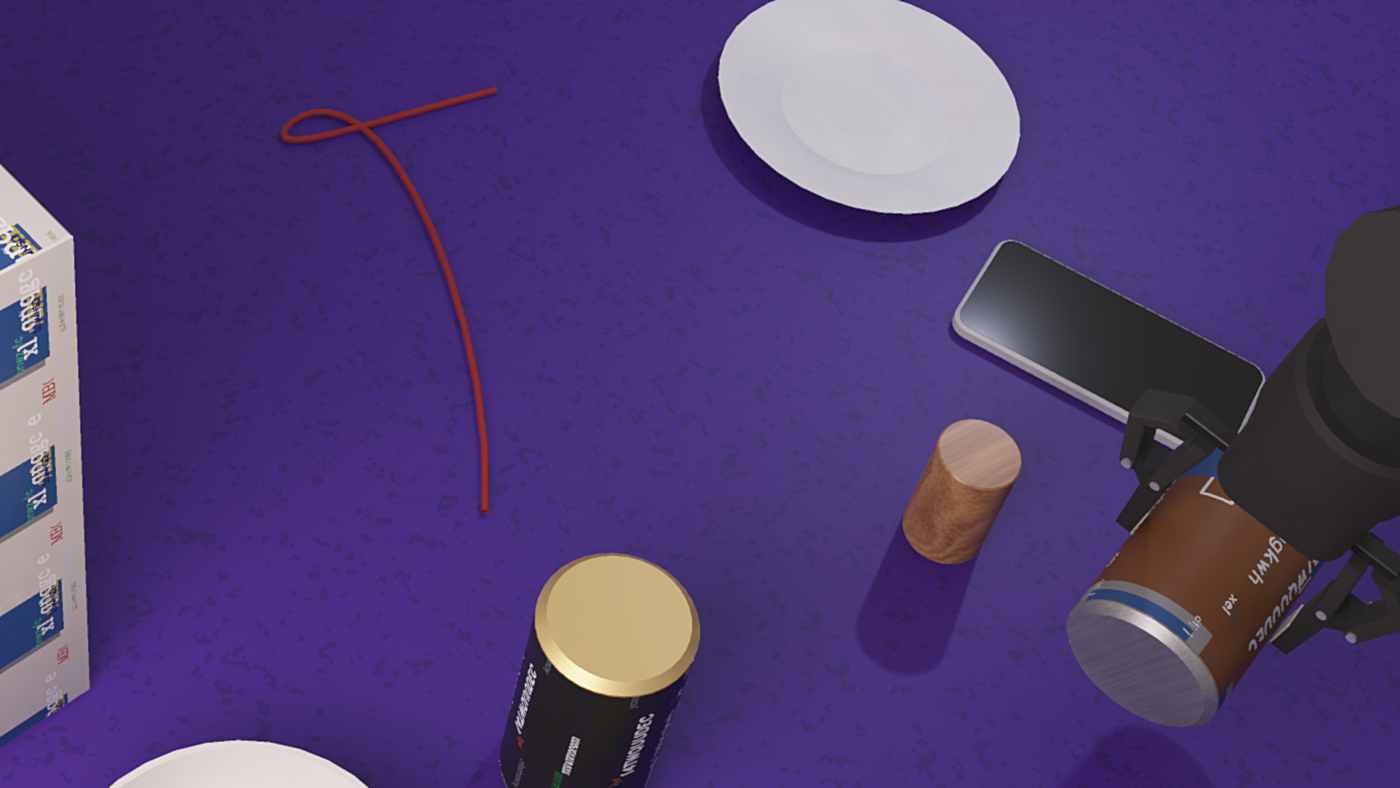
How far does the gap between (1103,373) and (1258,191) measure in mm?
194

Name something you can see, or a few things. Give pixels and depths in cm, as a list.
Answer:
- phone (1097,340): 118.2 cm
- can (1186,603): 93.8 cm

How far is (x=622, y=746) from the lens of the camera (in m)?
0.901

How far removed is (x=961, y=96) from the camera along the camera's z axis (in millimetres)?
1277

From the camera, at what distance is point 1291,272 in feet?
4.114

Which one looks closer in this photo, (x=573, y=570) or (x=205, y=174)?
(x=573, y=570)

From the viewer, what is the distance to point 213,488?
103.0 centimetres

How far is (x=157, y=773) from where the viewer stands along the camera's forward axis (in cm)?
88.8

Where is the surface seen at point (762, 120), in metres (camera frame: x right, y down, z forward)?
(0.034, -0.150, 1.231)

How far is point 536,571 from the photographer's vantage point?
3.401 ft

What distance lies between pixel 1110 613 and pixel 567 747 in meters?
0.235

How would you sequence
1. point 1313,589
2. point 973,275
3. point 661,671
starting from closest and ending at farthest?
point 661,671, point 1313,589, point 973,275

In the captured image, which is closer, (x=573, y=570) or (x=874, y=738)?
(x=573, y=570)

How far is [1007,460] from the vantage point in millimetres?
1048

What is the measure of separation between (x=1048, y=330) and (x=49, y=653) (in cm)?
54.0

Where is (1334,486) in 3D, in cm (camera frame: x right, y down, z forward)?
(23.3, 3.4, 82.5)

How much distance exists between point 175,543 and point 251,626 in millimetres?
55

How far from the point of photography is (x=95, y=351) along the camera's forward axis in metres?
1.064
